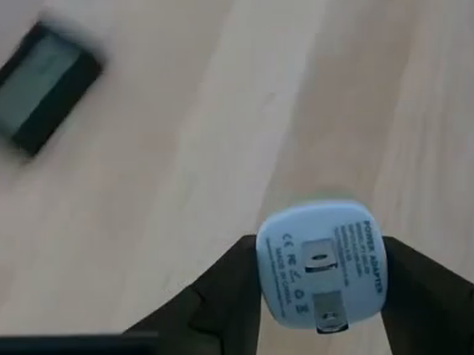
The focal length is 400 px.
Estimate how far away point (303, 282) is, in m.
0.085
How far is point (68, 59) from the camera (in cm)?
18.2
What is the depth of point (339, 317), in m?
0.086
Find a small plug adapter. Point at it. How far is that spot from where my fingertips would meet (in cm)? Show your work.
Where the fingertips would meet: at (315, 251), depth ≈ 11.0 cm
Small plug adapter: at (320, 276), depth ≈ 8.5 cm
Ahead = object depth - fingertip depth = 8.5 - 11.0 = -2.5 cm
Right of the fingertips ≈ -0.1 cm
Down from the fingertips ≈ 0.1 cm
Total distance = √(ahead² + right² + down²) = √((-2.5)² + (-0.1)² + 0.1²) = 2.5 cm
